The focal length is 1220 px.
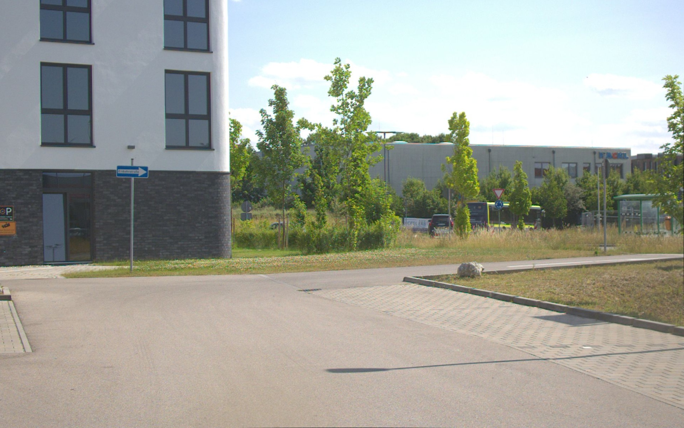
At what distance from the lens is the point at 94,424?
8.84 m

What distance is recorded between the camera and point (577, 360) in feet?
43.4

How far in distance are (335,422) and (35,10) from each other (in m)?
30.4

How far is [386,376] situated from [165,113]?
28496mm

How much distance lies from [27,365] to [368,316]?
7464 millimetres

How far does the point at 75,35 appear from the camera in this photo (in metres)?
37.7

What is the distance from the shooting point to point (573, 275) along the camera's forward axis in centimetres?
2711

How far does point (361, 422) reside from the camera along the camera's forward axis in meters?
8.97

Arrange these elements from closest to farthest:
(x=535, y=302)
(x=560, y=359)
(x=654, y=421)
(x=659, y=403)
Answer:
(x=654, y=421)
(x=659, y=403)
(x=560, y=359)
(x=535, y=302)

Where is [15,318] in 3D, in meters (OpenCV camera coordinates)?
(-4.80, 1.60, 18.05)

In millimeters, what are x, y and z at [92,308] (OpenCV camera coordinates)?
(-4038, 1597, 19945)

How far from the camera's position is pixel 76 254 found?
1487 inches

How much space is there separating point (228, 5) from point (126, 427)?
32849 millimetres

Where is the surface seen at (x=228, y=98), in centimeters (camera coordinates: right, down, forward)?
(-367, -363, 4029)

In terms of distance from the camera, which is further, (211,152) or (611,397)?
(211,152)

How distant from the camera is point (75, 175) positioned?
124 feet

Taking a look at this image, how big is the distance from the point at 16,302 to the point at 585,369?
474 inches

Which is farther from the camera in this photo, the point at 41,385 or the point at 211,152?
the point at 211,152

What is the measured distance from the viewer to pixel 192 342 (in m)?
14.6

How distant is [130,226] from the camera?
126 ft

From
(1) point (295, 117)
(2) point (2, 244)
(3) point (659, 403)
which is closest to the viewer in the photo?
(3) point (659, 403)

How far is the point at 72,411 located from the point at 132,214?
29505 millimetres

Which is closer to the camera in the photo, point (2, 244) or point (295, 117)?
point (2, 244)
